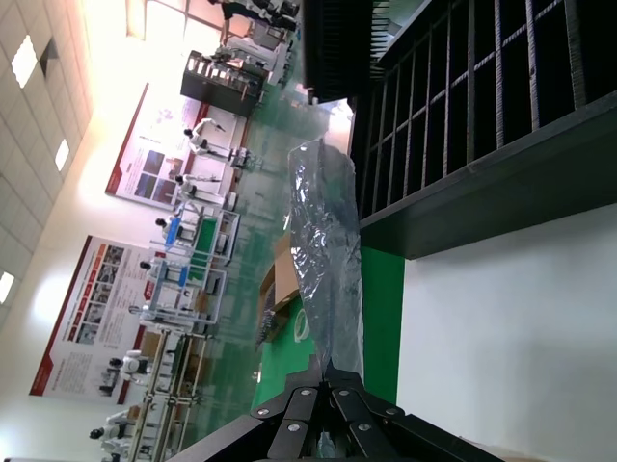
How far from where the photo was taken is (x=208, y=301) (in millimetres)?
6621

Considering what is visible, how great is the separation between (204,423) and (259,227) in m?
2.885

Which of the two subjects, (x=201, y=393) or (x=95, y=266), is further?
(x=95, y=266)

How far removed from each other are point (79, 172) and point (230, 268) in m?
3.500

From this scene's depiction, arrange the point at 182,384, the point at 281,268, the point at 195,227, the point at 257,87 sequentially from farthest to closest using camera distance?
the point at 257,87 → the point at 195,227 → the point at 182,384 → the point at 281,268

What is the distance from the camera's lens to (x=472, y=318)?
50.3 cm

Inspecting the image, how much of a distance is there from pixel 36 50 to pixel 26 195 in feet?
7.101

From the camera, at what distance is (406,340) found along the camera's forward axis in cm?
61.7

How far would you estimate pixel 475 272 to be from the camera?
1.706 feet

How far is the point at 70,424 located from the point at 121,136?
209.19 inches

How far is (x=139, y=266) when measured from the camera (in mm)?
7164

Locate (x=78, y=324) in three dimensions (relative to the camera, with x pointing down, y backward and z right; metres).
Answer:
(1.694, -6.630, -4.022)

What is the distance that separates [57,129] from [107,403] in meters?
4.782

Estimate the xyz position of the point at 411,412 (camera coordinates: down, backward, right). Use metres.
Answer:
(0.272, -0.557, 0.156)

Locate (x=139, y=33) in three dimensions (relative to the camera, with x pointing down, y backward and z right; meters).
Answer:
(-4.023, -7.674, -3.415)

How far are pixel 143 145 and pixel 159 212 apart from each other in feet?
4.637

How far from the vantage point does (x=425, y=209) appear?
451 mm

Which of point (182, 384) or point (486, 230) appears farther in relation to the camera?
point (182, 384)

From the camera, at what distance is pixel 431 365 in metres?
0.548

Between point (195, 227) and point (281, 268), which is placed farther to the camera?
point (195, 227)

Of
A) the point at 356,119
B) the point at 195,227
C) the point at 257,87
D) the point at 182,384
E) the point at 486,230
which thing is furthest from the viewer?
the point at 257,87

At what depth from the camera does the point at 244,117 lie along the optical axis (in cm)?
828.9

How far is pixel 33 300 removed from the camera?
6.434m
